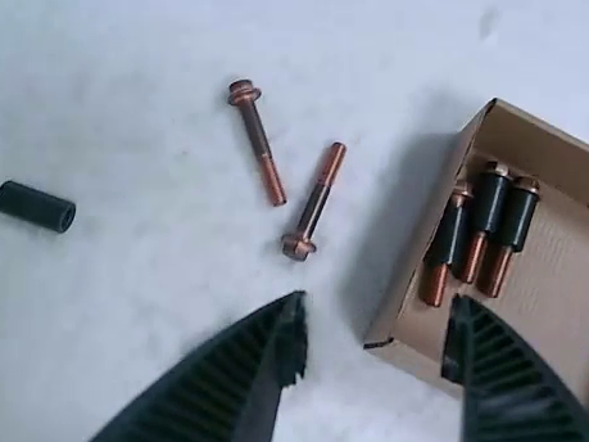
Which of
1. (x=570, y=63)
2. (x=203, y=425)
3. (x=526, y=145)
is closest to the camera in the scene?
(x=203, y=425)

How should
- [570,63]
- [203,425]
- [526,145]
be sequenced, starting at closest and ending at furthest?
[203,425] → [526,145] → [570,63]

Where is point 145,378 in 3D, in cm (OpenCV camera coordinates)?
(-7.5, 7.9, 30.2)

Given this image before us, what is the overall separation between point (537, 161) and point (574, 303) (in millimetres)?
88

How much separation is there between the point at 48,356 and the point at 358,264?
16.5cm

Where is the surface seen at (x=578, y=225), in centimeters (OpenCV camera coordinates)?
(17.5, 0.3, 34.6)

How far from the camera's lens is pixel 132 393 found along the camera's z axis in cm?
30.0

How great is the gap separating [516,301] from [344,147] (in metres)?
0.135

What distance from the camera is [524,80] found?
0.366 meters

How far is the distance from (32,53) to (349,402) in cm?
26.0

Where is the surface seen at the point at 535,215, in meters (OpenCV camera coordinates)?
(0.147, -0.003, 0.344)

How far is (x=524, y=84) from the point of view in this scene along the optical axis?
36.6 centimetres

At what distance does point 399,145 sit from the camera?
34.6cm

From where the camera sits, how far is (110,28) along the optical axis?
0.345 metres

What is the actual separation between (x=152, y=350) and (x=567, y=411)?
9.71 inches

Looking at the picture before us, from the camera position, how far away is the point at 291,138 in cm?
34.0

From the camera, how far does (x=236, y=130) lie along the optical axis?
338 mm

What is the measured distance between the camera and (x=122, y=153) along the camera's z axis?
1.077ft

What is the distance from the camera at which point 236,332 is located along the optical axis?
11.8 centimetres

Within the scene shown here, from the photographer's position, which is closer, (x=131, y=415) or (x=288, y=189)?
(x=131, y=415)

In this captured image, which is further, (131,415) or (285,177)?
(285,177)
